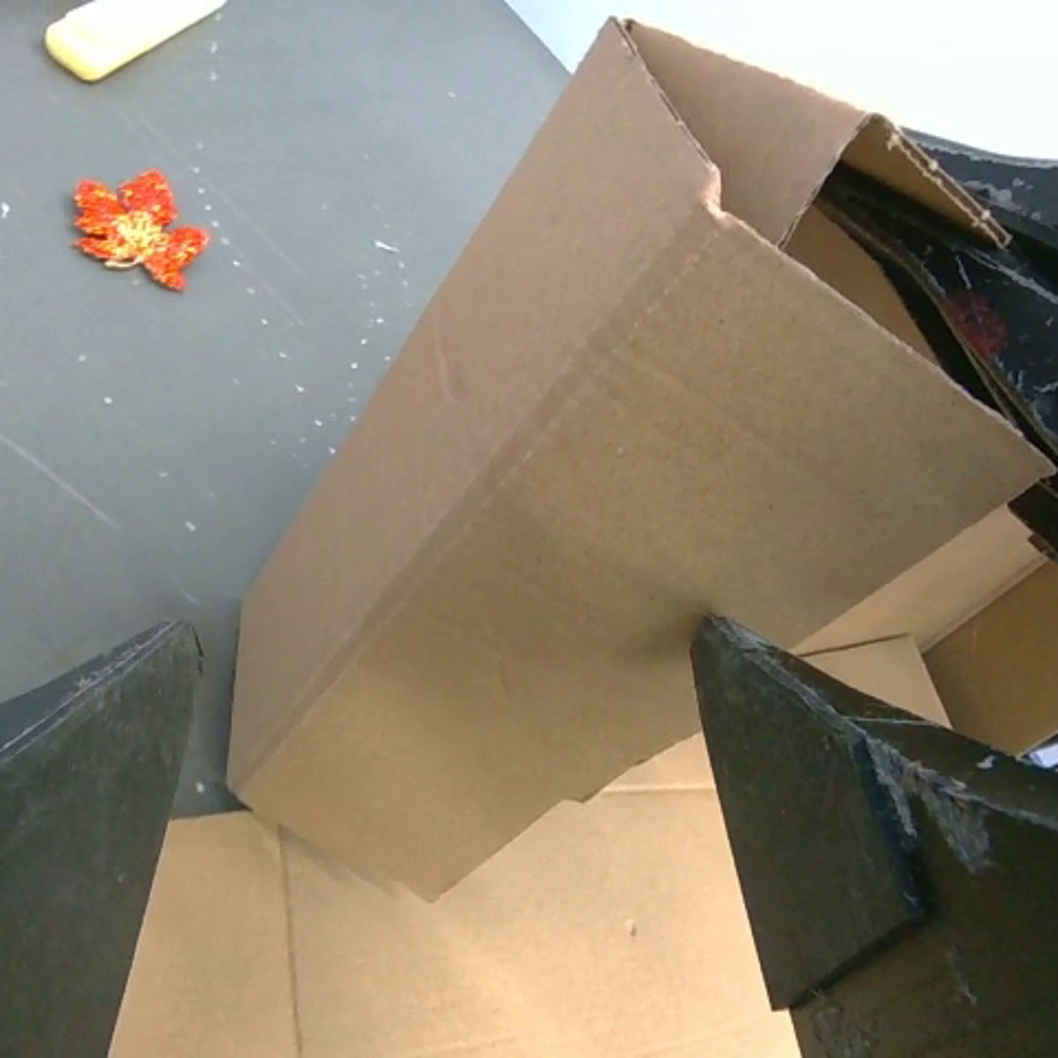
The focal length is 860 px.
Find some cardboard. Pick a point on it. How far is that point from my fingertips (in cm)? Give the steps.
Where the fingertips would meet: at (442, 641), depth ≈ 14.9 cm
Cardboard: at (633, 428), depth ≈ 12.8 cm
Ahead = object depth − fingertip depth = 12.8 − 14.9 = -2.1 cm
Right of the fingertips ≈ 2.8 cm
Down from the fingertips ≈ -3.4 cm
Distance = √(ahead² + right² + down²) = √((-2.1)² + 2.8² + (-3.4)²) = 4.9 cm
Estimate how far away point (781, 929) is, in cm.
11.1
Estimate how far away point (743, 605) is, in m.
0.148
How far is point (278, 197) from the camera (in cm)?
36.3
